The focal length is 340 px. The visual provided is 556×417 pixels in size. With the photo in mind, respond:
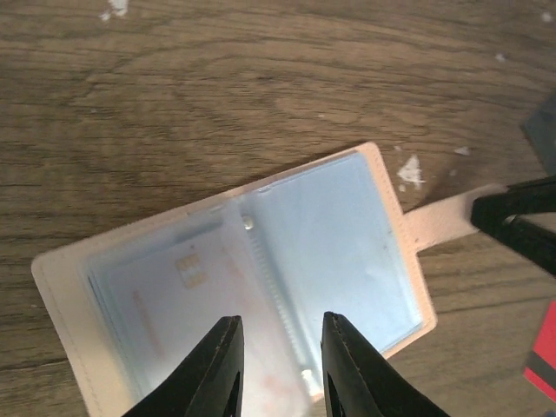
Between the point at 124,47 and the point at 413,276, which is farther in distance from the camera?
the point at 413,276

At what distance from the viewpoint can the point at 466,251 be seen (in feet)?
0.646

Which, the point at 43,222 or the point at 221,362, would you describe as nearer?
the point at 221,362

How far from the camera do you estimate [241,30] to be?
6.30 inches

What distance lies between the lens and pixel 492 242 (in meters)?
0.205

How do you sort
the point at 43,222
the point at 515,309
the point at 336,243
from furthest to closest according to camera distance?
the point at 515,309
the point at 336,243
the point at 43,222

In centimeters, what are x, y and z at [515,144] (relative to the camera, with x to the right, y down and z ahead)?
(15.2, -4.3, 21.9)

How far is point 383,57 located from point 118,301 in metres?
0.178

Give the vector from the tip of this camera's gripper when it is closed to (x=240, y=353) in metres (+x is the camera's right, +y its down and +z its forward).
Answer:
(-0.012, 0.005, 0.000)

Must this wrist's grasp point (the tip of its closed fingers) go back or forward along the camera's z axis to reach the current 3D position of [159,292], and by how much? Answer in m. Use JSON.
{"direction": "forward", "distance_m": 0.037}

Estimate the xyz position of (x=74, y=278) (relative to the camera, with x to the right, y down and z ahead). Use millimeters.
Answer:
(-77, 25, 125)

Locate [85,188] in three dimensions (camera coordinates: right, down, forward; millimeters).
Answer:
(-77, -9, 132)

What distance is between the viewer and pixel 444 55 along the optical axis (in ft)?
0.668

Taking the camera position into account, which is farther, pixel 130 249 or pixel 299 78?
pixel 299 78

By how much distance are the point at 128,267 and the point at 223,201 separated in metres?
0.046

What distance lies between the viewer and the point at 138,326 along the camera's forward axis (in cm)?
12.9

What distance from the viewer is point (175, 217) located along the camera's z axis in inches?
5.54

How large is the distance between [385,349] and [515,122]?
0.560 ft

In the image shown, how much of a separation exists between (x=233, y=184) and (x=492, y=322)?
17.2cm

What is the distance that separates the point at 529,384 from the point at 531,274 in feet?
0.217

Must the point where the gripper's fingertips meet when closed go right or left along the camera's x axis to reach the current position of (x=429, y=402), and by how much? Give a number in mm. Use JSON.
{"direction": "right", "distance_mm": 23}

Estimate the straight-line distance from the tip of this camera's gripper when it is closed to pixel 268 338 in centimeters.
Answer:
5.3

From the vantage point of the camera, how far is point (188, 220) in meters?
0.141

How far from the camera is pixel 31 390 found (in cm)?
12.1

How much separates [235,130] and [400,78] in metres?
0.102

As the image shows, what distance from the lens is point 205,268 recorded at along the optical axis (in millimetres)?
139

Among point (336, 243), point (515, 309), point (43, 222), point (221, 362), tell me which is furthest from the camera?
point (515, 309)
